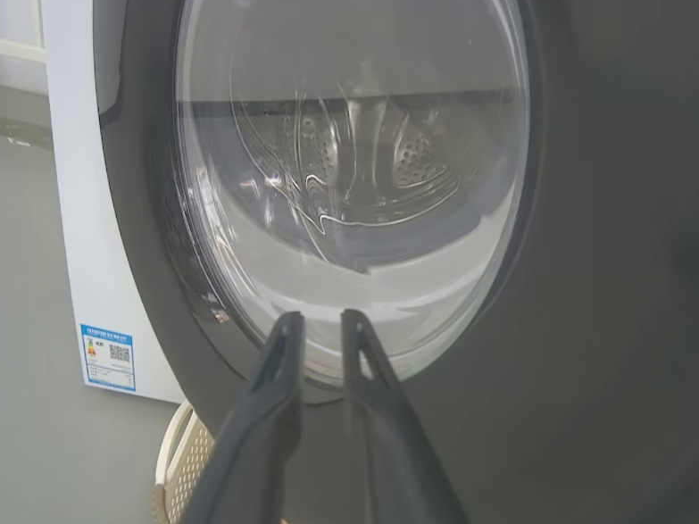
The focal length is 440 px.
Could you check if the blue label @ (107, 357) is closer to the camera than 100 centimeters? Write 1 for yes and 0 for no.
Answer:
1
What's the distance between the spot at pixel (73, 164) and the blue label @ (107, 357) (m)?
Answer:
Close to 0.257 meters.
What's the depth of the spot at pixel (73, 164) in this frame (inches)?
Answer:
It's 16.5 inches away.
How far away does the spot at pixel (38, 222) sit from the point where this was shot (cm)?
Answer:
Depth: 88.4 centimeters.
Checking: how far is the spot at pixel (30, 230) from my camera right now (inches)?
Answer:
I'd say 33.7 inches.
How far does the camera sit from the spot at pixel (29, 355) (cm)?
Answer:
It's about 61.9 centimeters away.
